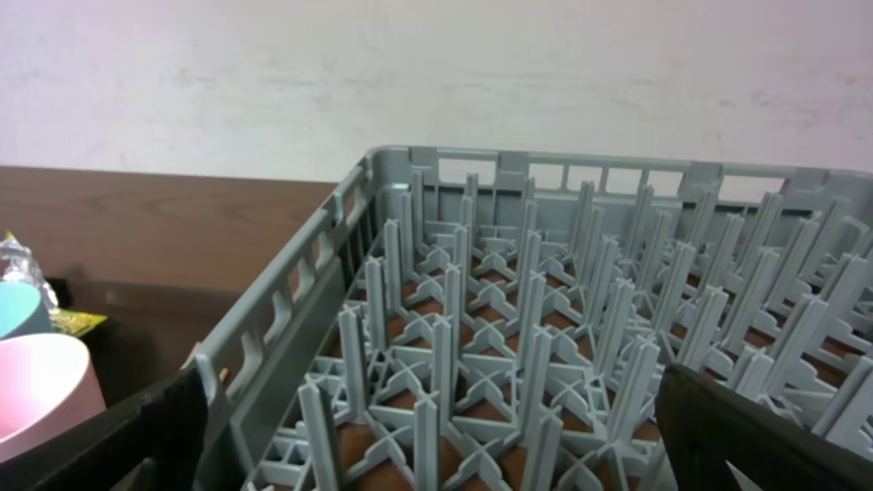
end effector lateral offset to the blue cup (mm; use signs: + is left): +229
forward fingertip travel left to the blue cup (mm): 133
